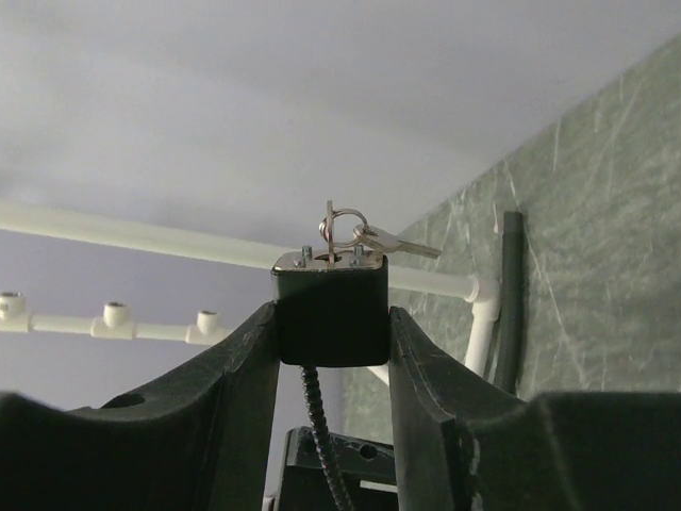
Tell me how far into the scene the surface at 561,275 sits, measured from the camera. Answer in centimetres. 50.1 cm
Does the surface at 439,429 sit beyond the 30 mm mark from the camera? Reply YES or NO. YES
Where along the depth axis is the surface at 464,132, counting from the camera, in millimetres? 580 mm
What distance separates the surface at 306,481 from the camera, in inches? 10.1 in
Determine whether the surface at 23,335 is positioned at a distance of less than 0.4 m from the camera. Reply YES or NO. NO
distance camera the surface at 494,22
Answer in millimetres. 422 mm
